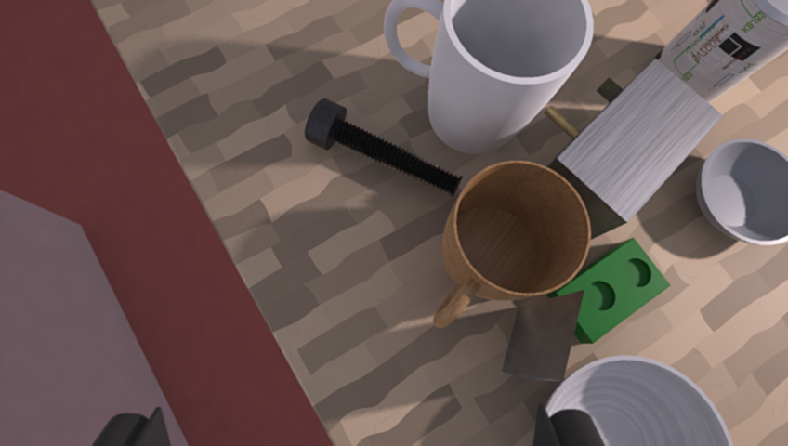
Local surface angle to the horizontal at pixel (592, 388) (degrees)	41 deg
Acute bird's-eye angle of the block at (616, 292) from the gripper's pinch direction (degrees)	33 deg
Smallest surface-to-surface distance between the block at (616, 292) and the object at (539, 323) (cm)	1.2 cm
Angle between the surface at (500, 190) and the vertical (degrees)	5 deg
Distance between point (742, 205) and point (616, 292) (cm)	15.2 cm
